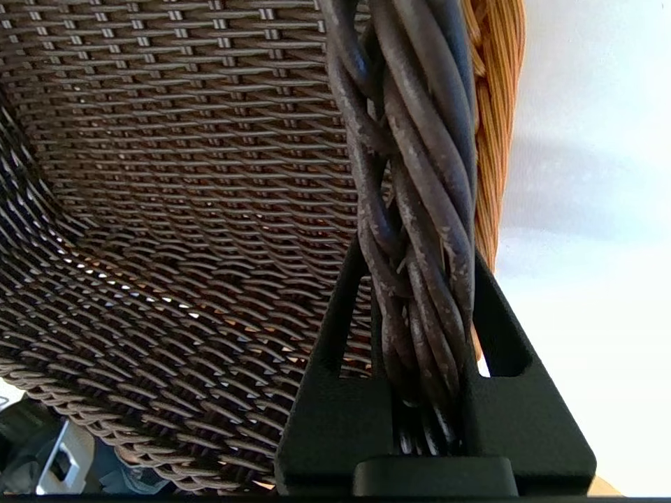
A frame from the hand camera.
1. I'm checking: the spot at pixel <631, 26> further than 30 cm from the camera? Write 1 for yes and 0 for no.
0
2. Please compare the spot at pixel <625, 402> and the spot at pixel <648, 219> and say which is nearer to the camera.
It looks like the spot at pixel <648, 219> is nearer.
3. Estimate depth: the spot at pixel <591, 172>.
24.0 cm, roughly.
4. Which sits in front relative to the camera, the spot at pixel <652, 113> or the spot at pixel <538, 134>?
The spot at pixel <652, 113> is the nearer one.
